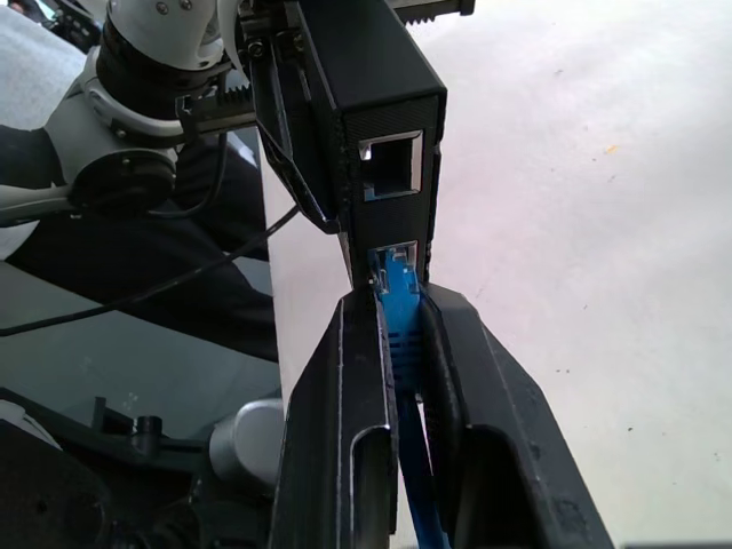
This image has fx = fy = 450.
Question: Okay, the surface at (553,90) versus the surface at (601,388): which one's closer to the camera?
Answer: surface at (601,388)

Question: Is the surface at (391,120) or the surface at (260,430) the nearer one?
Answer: surface at (391,120)

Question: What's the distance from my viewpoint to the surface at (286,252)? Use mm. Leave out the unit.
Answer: 273

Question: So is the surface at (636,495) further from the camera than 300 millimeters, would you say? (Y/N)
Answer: N

